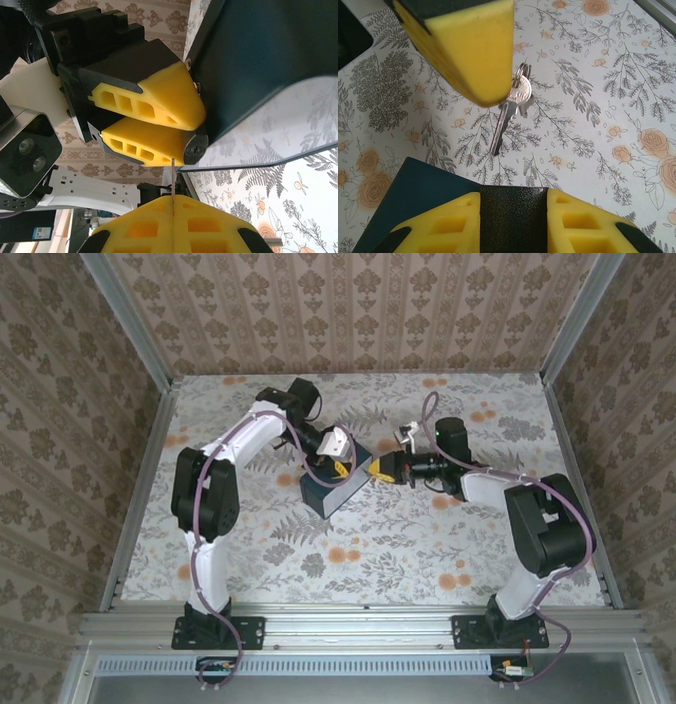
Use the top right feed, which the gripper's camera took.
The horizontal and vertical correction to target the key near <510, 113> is 0.1cm left and 3.6cm up.
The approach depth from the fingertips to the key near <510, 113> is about 1.7cm.
